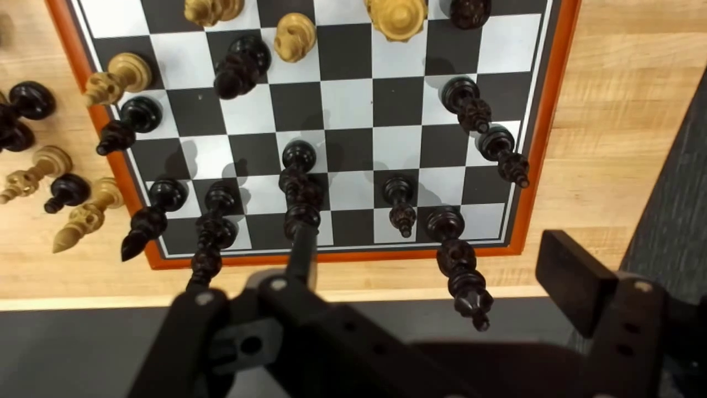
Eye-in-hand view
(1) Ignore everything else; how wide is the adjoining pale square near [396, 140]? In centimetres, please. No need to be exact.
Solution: 4 centimetres or so.
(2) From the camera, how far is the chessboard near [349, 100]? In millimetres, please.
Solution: Estimated at 316 millimetres.
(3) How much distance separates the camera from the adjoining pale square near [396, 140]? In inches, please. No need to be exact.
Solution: Looks like 13 inches.
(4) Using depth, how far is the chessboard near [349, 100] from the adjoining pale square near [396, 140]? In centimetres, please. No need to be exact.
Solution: Around 5 centimetres, point to point.
